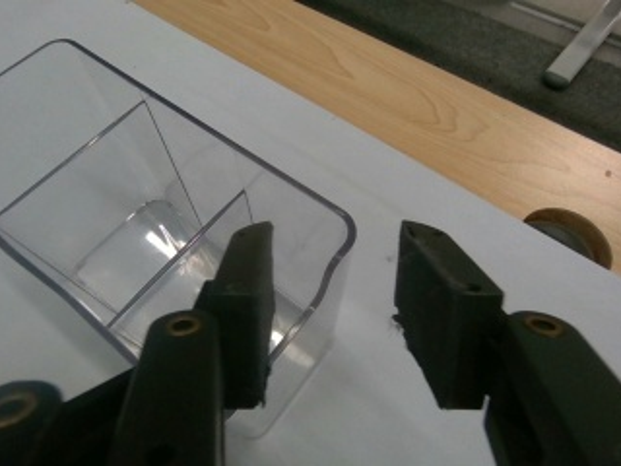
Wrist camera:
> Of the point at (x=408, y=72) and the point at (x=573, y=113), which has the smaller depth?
the point at (x=408, y=72)
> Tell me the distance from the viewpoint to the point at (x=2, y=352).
19.0 cm
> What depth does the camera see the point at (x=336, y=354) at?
19.0 cm
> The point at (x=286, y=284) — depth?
20.1 cm
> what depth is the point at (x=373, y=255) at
21.4 cm
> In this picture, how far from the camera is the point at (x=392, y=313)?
19.9 cm
